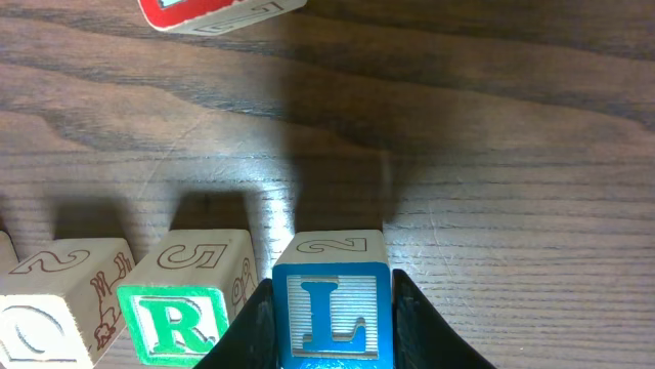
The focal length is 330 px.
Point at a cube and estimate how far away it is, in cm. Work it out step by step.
Pixel: (331, 270)
Endpoints: (274, 302), (391, 298)
Apparent span = √((391 − 274)² + (302 − 298)²) = 117 px
Actual span ≈ 2.8 cm
Depth = focal length × actual span / apparent span = 330 × 2.8 / 117 = 7.9 cm
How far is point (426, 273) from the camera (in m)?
0.118
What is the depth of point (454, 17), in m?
0.087
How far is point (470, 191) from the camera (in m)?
0.105
